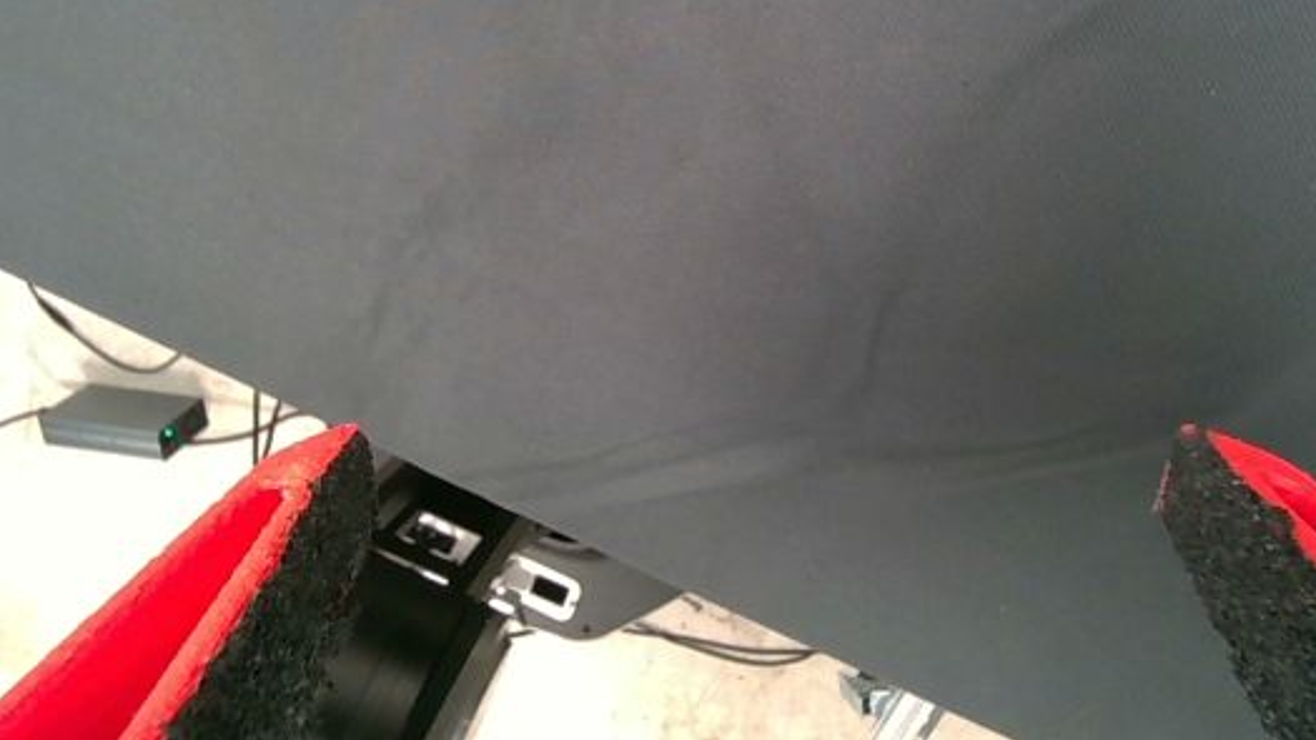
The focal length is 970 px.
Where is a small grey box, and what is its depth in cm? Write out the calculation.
Pixel: (104, 417)
Edges: (47, 412), (201, 430)
Size in pixels = √((201 − 47)² + (430 − 412)²) = 155 px
Actual size ≈ 22.1 cm
Depth = focal length × actual size / size in pixels = 970 × 22.1 / 155 = 138.3 cm
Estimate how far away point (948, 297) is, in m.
0.217
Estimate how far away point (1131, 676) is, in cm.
24.0
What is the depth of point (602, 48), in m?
0.213
